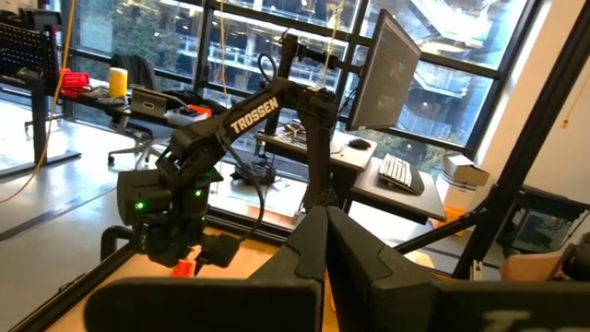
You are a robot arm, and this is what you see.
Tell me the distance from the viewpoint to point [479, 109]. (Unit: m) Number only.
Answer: 3.36
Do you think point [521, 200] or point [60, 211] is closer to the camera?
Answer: point [60, 211]
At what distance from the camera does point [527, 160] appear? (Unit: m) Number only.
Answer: 0.61
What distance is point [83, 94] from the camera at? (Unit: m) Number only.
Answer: 2.02
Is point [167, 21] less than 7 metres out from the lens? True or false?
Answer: true
